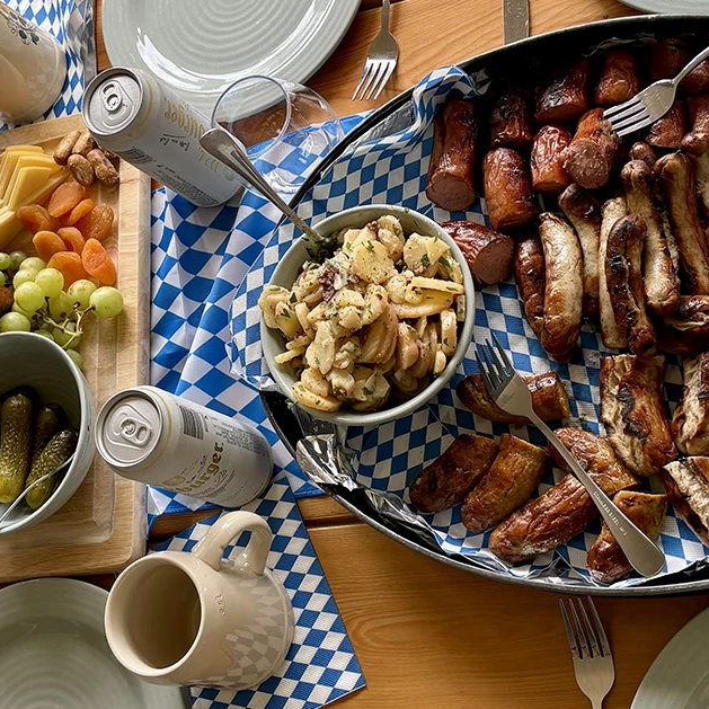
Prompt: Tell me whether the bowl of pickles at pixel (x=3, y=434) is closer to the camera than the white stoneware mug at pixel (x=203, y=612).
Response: nope

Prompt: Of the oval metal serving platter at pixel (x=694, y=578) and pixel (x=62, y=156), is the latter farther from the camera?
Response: yep

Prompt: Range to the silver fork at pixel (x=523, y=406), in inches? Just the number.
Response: 28.5

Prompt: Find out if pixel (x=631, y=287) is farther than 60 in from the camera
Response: nope

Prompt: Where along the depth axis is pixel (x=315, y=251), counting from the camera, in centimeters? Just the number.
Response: 78.6

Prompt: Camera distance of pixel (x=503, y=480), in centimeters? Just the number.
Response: 73.5

